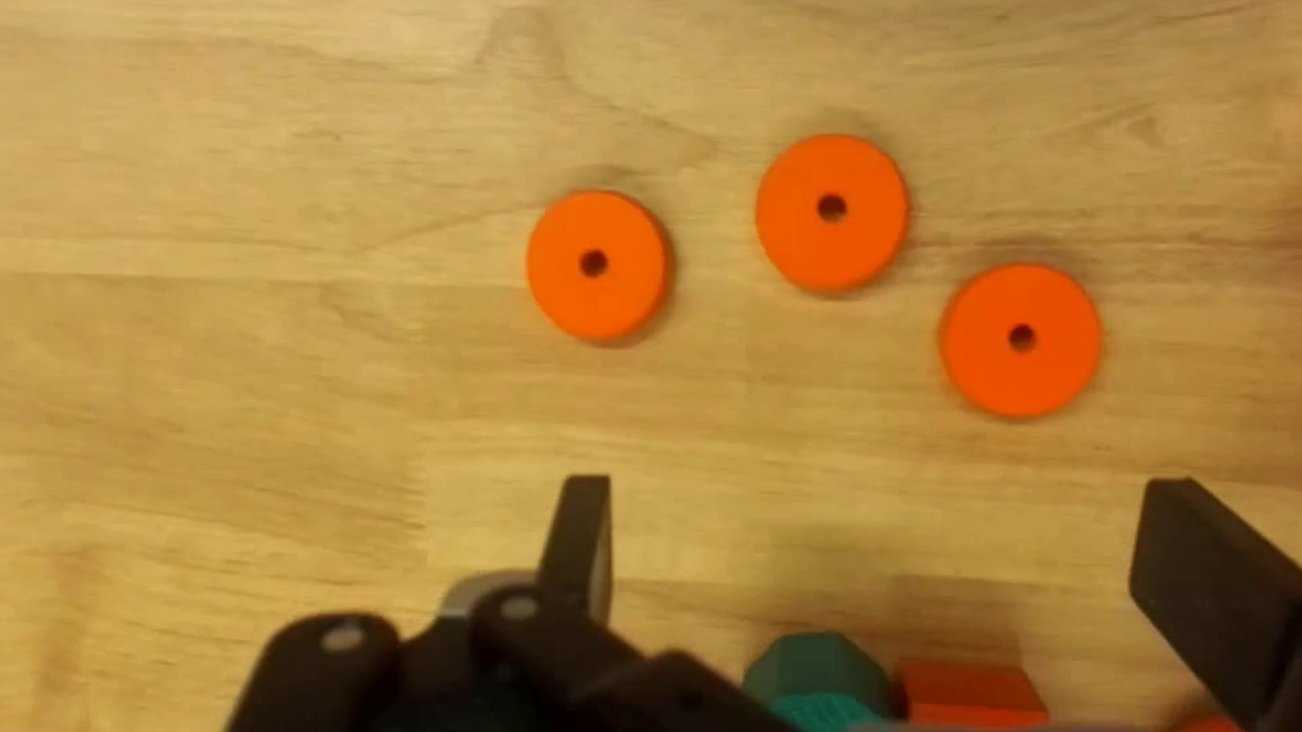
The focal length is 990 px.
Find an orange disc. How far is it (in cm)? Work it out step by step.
Position in the image: (829, 195)
Endpoints: (776, 267), (886, 157)
Size in pixels = sqrt((886 - 776)**2 + (267 - 157)**2) = 156 px
Actual size ~ 3.6 cm
Distance = focal length * actual size / size in pixels = 990 * 3.6 / 156 = 22.8 cm
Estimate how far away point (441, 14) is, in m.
0.251
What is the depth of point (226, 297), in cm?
26.5
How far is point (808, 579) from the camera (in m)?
0.257
